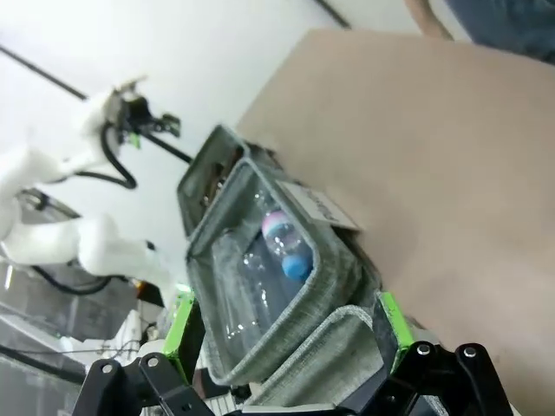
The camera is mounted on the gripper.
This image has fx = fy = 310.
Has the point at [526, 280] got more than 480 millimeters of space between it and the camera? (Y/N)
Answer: N
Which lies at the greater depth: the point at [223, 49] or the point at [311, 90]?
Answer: the point at [223, 49]
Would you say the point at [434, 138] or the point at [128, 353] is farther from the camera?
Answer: the point at [128, 353]
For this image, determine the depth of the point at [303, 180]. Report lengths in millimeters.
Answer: 542 millimeters
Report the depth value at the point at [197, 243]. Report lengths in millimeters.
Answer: 546 millimeters
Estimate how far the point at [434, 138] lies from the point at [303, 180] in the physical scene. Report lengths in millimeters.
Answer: 241 millimeters
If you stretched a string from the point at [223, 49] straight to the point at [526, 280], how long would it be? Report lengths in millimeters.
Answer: 1260 millimeters
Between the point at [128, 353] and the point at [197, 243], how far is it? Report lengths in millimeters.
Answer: 647 millimeters
